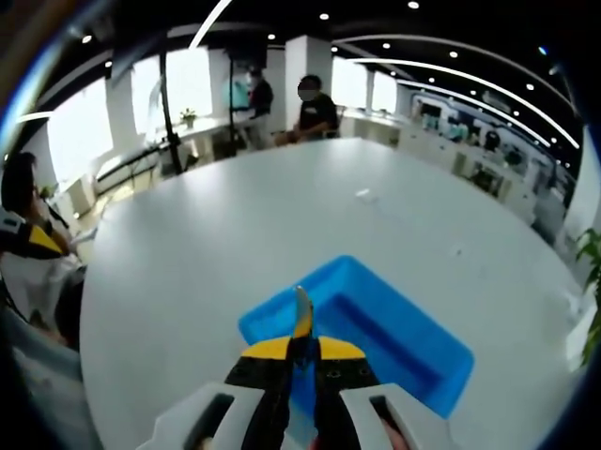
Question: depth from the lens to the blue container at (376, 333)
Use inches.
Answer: 6.9 inches

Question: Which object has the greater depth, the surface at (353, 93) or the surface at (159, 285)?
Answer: the surface at (353, 93)

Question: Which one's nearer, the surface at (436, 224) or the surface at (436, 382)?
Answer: the surface at (436, 382)

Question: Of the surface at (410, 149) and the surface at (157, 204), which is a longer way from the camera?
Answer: the surface at (410, 149)

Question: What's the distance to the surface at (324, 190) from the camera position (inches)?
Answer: 16.5 inches

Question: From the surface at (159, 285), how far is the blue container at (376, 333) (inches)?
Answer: 10.8 inches

